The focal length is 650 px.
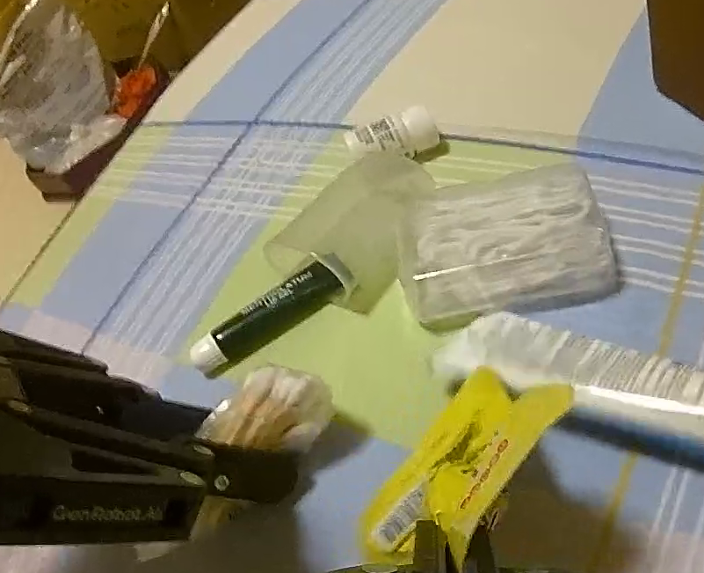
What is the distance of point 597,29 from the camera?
1.220 ft

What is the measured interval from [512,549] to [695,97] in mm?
237

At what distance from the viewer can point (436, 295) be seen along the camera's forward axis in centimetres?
26.5

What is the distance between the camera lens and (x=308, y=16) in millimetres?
512

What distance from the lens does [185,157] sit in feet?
1.441

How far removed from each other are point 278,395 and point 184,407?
0.037 metres

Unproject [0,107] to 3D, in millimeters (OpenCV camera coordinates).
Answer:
(-633, -334, 1025)

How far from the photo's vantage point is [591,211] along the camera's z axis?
254mm

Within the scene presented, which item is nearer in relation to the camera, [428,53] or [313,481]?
[313,481]

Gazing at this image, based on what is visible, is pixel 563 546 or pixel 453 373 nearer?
pixel 563 546

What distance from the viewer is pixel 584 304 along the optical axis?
0.837ft

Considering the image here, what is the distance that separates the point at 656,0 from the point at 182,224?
0.952 feet

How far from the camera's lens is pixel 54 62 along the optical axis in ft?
3.446

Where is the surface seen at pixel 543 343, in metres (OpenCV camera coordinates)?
(0.070, 0.020, 0.231)

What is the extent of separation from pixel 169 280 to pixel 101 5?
1016mm

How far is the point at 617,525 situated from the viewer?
0.634ft

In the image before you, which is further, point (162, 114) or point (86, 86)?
point (86, 86)
